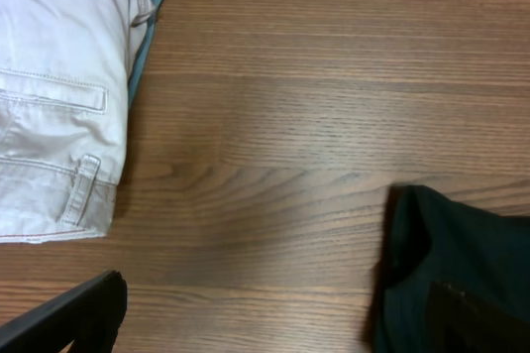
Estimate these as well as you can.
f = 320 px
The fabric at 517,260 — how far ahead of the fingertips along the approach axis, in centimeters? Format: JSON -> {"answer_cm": 18.7}
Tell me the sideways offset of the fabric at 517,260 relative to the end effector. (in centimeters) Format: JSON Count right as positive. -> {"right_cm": 24.9}
